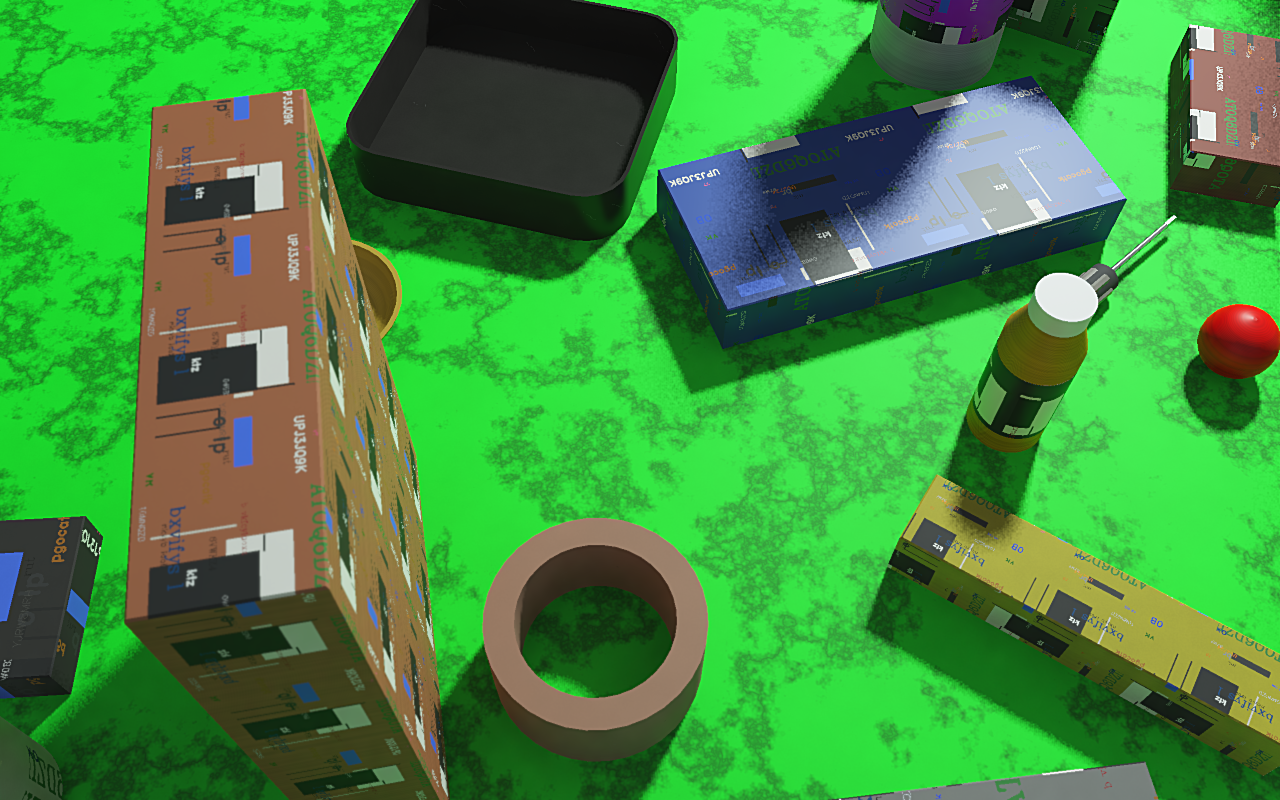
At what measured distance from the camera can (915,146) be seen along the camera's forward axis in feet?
2.39

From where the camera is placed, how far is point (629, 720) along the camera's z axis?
520 millimetres

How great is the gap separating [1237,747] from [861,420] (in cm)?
24.5

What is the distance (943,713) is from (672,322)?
0.885ft

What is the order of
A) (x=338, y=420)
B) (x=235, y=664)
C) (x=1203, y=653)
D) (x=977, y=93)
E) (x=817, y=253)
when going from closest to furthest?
(x=235, y=664) → (x=338, y=420) → (x=1203, y=653) → (x=817, y=253) → (x=977, y=93)

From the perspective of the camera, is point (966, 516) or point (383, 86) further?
point (383, 86)

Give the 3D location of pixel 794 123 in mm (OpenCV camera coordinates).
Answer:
(104, -187, 793)

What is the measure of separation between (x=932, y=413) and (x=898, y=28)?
0.28 m

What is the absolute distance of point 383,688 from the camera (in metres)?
0.39

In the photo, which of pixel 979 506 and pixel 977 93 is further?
pixel 977 93

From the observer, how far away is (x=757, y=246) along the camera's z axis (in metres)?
0.68

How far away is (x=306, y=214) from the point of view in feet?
1.29

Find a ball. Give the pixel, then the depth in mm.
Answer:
(1239, 341), 650 mm

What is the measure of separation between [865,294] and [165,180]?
416 mm

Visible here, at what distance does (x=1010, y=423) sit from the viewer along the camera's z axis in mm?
630

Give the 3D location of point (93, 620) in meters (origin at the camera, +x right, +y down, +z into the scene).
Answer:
(-0.277, 0.112, 0.595)

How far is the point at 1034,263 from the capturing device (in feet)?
2.39

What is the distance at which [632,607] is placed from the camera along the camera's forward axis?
0.60 m
